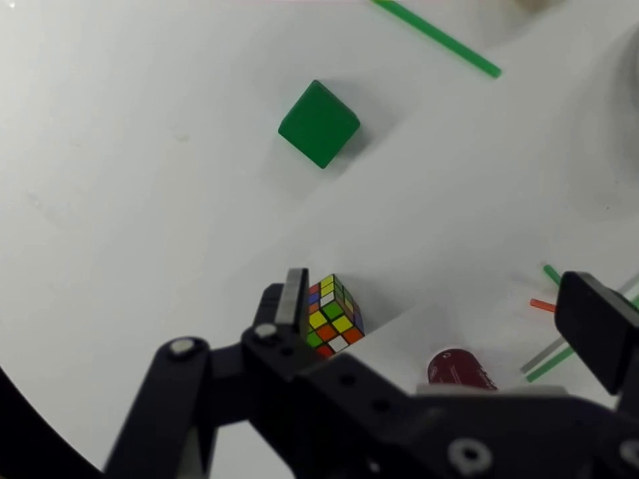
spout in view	N
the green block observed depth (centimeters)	37
